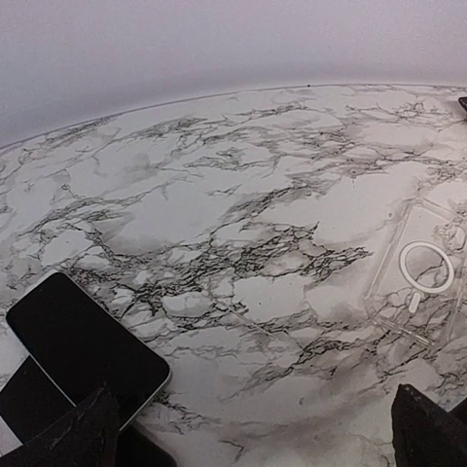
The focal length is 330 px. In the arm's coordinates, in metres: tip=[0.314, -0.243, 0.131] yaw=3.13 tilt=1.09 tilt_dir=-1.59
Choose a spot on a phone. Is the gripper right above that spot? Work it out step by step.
Phone: at (80, 345)
Spot straight below the gripper: (254, 436)
Gap right in the image ≈ -0.130 m
Gap up in the image ≈ 0.055 m
Image right, in the arm's axes = (cos(yaw), sin(yaw)) = (cos(3.13), sin(3.13)) = (-1.000, 0.012)
Image up, in the arm's axes = (-sin(yaw), cos(yaw)) = (-0.012, -1.000)
Move = gap right * image right + gap up * image up = -0.130 * (-1.000, 0.012) + 0.055 * (-0.012, -1.000) = (0.129, -0.057) m
Target = tip + move = (0.314, -0.243) + (0.129, -0.057) = (0.443, -0.300) m
Distance to move = sqrt(0.129^2 + (-0.057)^2) = 0.141 m
Lined up (within 0.02 m)? 0.141 >= 0.02, so no
